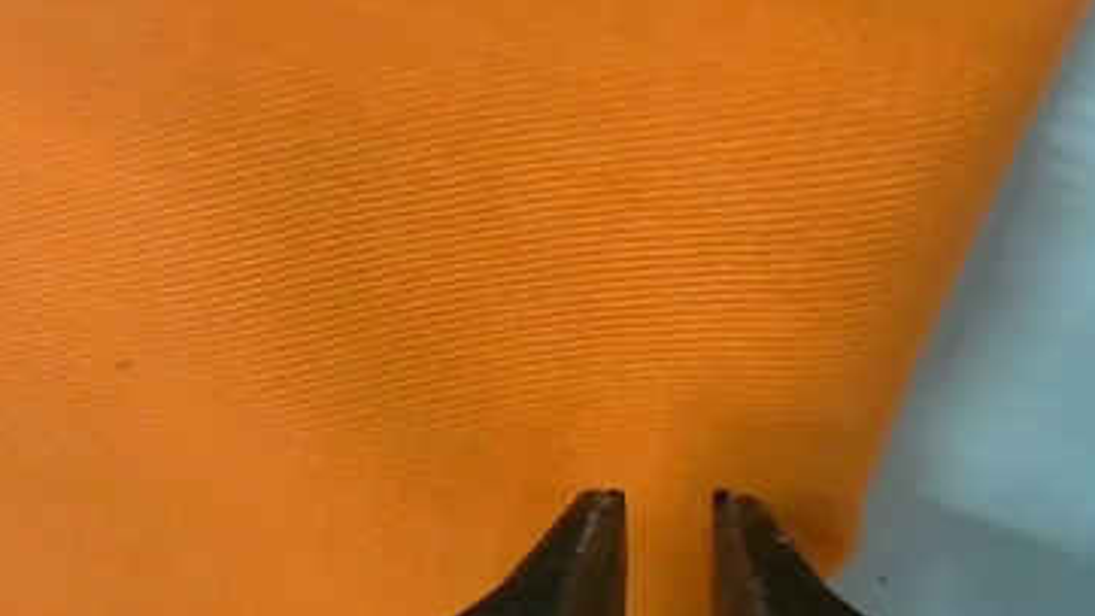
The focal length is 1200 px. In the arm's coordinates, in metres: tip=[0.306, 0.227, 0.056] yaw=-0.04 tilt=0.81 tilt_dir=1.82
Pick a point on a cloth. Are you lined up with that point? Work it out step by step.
Cloth: pixel (326, 98)
Where the gripper would land, going straight down: (706, 489)
Gap right in the picture ~ -0.053 m
Gap up in the picture ~ 0.055 m
Picture right, in the arm's axes = (cos(yaw), sin(yaw)) = (cos(-0.04), sin(-0.04)) = (0.999, -0.040)
Picture up, in the arm's axes = (-sin(yaw), cos(yaw)) = (0.040, 0.999)
Move = gap right * picture right + gap up * picture up = -0.053 * (0.999, -0.040) + 0.055 * (0.040, 0.999) = (-0.051, 0.057) m
Goal = tip + move = (0.306, 0.227) + (-0.051, 0.057) = (0.255, 0.284) m
Length of the move = sqrt((-0.051)**2 + 0.057**2) = 0.076 m
Lined up (within 0.02 m)? 0.076 >= 0.02, so no
